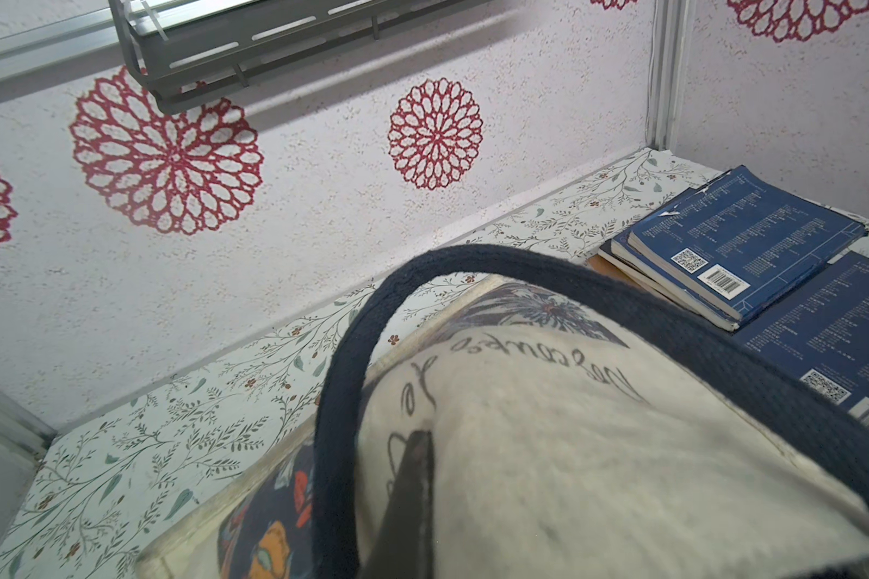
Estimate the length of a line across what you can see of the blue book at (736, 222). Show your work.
Real span ≈ 15.1 cm
Edges: (708, 183), (786, 292)
Span in pixels = √((786 - 708)² + (292 - 183)²) = 134 px
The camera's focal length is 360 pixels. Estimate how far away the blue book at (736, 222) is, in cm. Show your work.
Distance = focal length × real span / span in pixels = 360 × 15.1 / 134 = 40.6 cm
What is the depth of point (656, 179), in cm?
63.7
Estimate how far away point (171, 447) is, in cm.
46.5
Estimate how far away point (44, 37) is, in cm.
36.0
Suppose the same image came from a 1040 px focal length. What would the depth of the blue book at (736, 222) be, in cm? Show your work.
Distance = focal length × real span / span in pixels = 1040 × 15.1 / 134 = 117.2 cm
